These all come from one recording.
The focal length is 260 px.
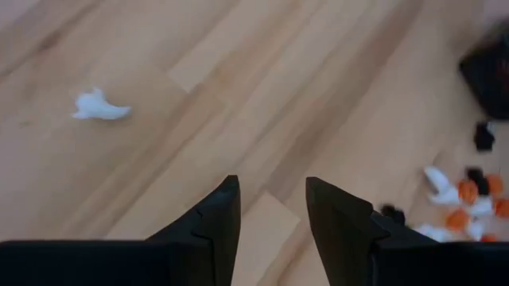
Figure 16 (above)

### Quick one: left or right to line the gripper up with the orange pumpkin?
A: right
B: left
A: right

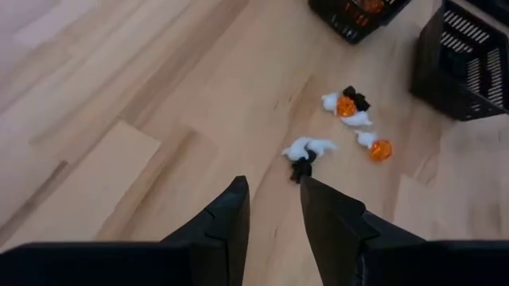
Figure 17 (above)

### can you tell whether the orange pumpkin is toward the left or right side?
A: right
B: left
A: right

